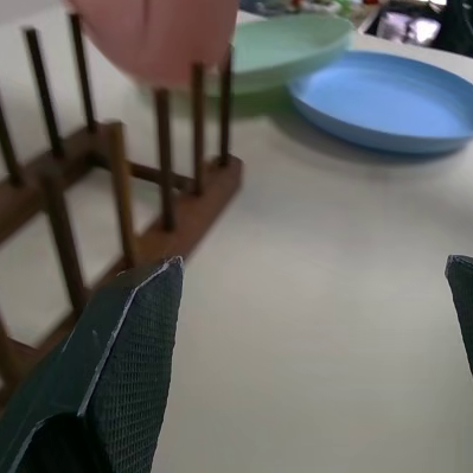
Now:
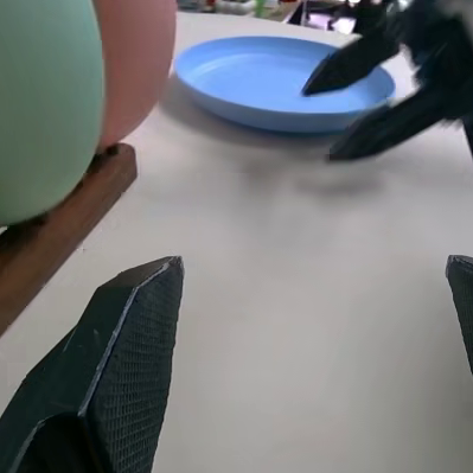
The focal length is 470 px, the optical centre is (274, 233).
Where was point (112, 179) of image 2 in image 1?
[225, 191]
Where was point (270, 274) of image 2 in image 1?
[369, 296]
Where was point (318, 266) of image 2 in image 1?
[414, 293]
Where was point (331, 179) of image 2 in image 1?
[425, 205]
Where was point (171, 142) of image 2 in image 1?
[272, 155]
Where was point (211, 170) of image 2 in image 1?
[311, 186]
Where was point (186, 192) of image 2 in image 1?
[289, 207]
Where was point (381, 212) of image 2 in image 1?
out of view
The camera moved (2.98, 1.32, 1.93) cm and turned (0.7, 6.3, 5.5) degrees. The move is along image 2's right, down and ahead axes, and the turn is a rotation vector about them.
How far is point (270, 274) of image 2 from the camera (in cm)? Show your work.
Match in image 1: (369, 296)
Lens distortion: small
With the camera's turn undone = (369, 296) rotated by (-0.7, -6.3, -5.5) degrees = (322, 294)
Disparity in x = 322 - 270 = 52 px
Pixels from centre = 322 - 274 = 48 px
Depth = (focal length * move right - pixels from centre * move ahead) / disparity = (470 * 2.98 - 48 * 1.93) / 52 = (1400.6 - 92.64) / 52 = 1307.96 / 52 = 25.2 cm
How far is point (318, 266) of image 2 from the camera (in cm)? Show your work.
Match in image 1: (414, 293)
Lens distortion: small
With the camera's turn undone = (414, 293) rotated by (-0.7, -6.3, -5.5) degrees = (365, 286)
Disparity in x = 365 - 318 = 47 px
Pixels from centre = 365 - 274 = 91 px
Depth = (focal length * move right - pixels from centre * move ahead) / disparity = (470 * 2.98 - 91 * 1.93) / 47 = (1400.6 - 175.63) / 47 = 1224.97 / 47 = 26.1 cm
